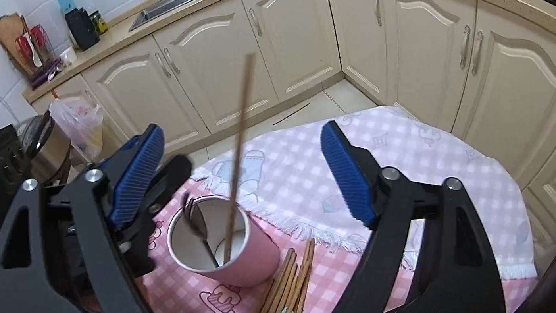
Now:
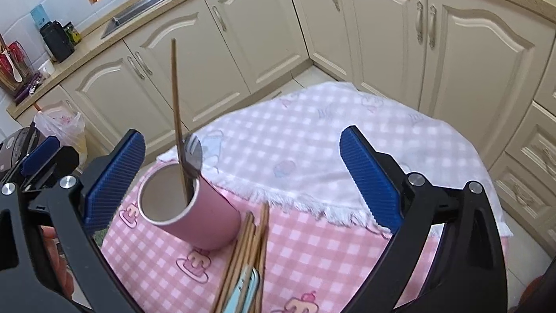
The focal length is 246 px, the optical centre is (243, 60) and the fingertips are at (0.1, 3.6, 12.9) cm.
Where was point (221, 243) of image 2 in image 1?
[256, 281]
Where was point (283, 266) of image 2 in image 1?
[323, 309]
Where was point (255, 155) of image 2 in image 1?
[301, 184]
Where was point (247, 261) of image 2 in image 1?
[284, 304]
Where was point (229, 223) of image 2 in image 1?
[267, 260]
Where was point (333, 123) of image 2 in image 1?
[389, 155]
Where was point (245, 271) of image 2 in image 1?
out of view
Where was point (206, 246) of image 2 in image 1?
[239, 285]
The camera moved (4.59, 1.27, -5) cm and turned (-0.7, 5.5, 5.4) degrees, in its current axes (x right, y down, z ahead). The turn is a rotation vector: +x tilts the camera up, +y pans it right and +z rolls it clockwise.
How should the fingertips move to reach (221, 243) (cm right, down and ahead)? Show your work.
In image 1: (256, 281)
Lens distortion: too large to triangulate
Depth ≈ 23.7 cm
Right of the camera ≈ -2.6 cm
Down from the camera ≈ 22.2 cm
From the fingertips = (right, down, depth) − fingertips = (-2.6, 22.2, 23.7) − (0.1, 3.6, 12.9) = (-2.7, 18.6, 10.8) cm
Would the fingertips close on that exact spot? no
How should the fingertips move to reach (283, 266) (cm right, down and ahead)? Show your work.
In image 1: (323, 309)
Lens distortion: too large to triangulate
Depth ≈ 20.0 cm
Right of the camera ≈ 4.5 cm
Down from the camera ≈ 23.0 cm
From the fingertips = (right, down, depth) − fingertips = (4.5, 23.0, 20.0) − (0.1, 3.6, 12.9) = (4.4, 19.4, 7.1) cm
Would the fingertips close on that exact spot? no
